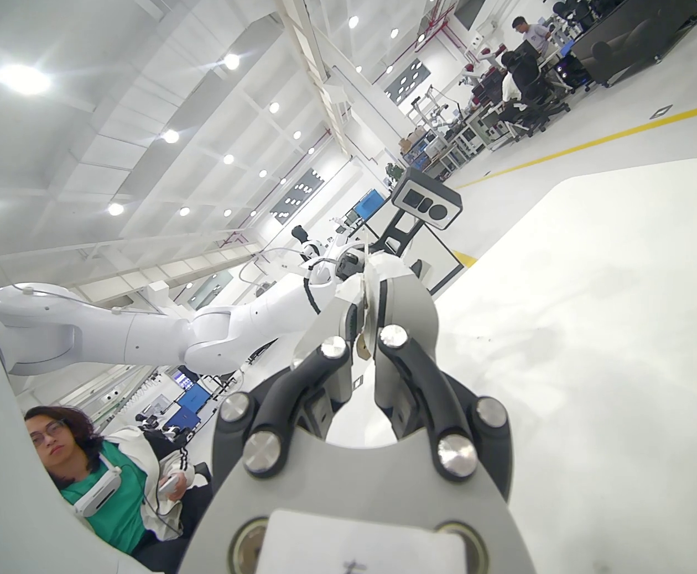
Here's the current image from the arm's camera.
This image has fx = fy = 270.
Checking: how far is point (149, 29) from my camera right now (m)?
2.01
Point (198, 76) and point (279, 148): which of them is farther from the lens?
point (279, 148)
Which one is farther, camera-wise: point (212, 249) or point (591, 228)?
point (212, 249)
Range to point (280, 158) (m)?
5.34
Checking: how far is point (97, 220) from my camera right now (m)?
3.25
